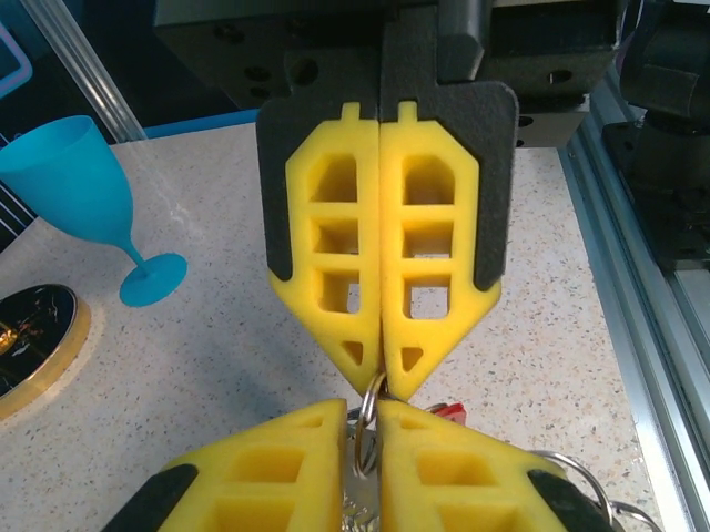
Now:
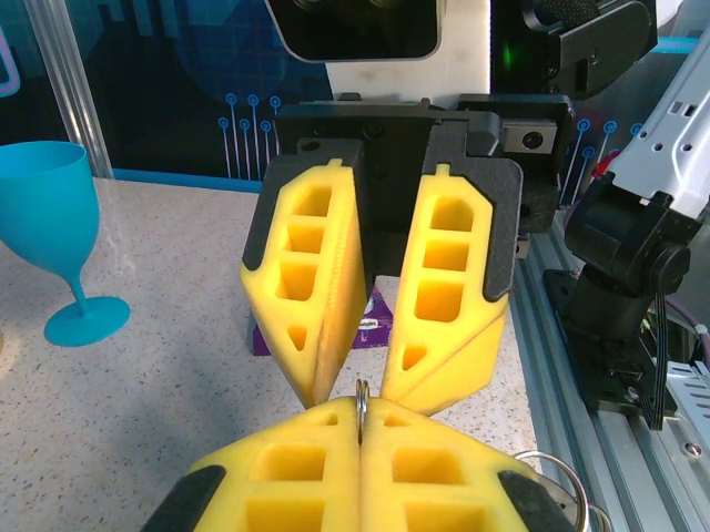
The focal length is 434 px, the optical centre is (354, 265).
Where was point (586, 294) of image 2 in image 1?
[652, 144]
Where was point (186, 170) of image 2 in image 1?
[210, 111]
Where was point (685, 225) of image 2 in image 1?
moved
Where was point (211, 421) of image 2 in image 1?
[276, 350]
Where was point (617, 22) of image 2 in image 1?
moved
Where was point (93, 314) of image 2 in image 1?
[156, 273]
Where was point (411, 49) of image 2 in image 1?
moved
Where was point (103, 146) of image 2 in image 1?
[127, 108]
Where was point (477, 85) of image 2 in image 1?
out of view
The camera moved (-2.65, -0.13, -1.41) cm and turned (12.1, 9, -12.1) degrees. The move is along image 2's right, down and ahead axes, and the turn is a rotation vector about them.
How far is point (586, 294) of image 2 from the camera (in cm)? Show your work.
In image 1: (652, 144)
Lens distortion: small
With the camera's turn undone = (652, 144) rotated by (-12.1, -9, 12.1) degrees = (564, 295)
Shift in x = 564 - 586 = -22 px
Pixels from centre = 564 - 354 = 210 px
Depth = (focal length * move right - pixels from centre * move ahead) / shift = (434 * (-2.65) - 210 * (-1.41)) / (-22) = (-1150.1 - (-296.1)) / (-22) = -854 / (-22) = 38.8 cm
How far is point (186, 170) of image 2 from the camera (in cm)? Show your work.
In image 1: (210, 111)
Lens distortion: small
With the camera's turn undone = (210, 111) rotated by (-12.1, -9, 12.1) degrees = (168, 169)
Shift in x = 168 - 186 = -18 px
Pixels from centre = 168 - 354 = -186 px
Depth = (focal length * move right - pixels from centre * move ahead) / shift = (434 * (-2.65) - (-186) * (-1.41)) / (-18) = (-1150.1 - 262.26) / (-18) = -1412.36 / (-18) = 78.5 cm
